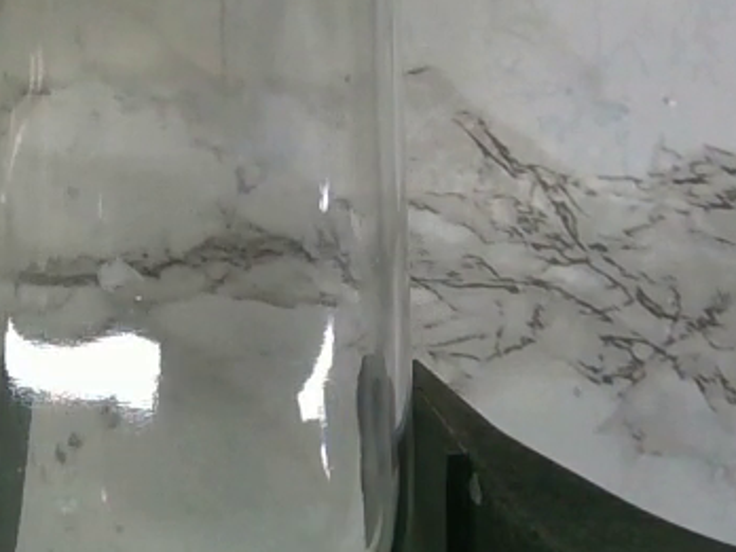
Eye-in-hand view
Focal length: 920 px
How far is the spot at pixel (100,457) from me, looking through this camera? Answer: 4.7 in
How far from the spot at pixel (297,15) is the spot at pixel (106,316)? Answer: 2.1 in
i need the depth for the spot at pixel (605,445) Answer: 9.2 in
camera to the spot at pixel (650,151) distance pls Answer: 9.1 in
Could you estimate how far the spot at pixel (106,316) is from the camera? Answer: 4.8 in
